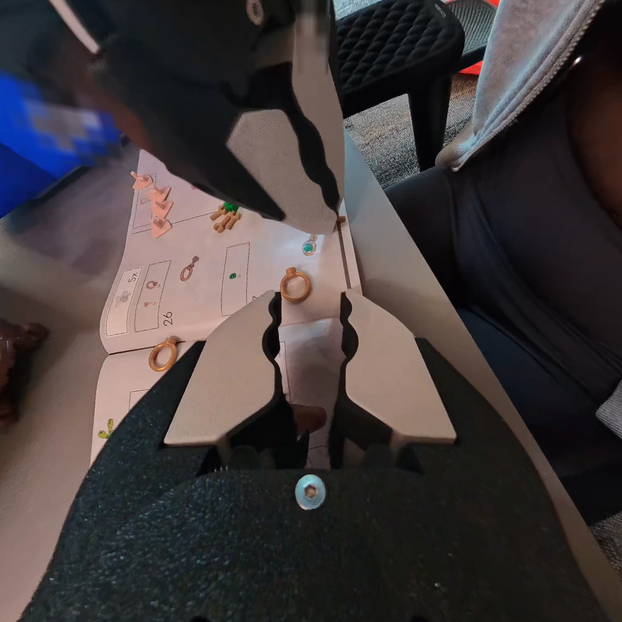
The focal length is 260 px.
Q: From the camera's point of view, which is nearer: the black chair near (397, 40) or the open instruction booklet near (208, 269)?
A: The open instruction booklet is closer.
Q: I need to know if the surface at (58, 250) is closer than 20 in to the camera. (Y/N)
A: Y
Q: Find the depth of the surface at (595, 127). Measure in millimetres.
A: I'd say 161 mm.
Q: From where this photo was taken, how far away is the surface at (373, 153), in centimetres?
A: About 105.0 cm.
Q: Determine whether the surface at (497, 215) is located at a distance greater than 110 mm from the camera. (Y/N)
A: Y
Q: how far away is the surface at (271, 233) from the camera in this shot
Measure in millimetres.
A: The surface at (271, 233) sits about 181 mm away.
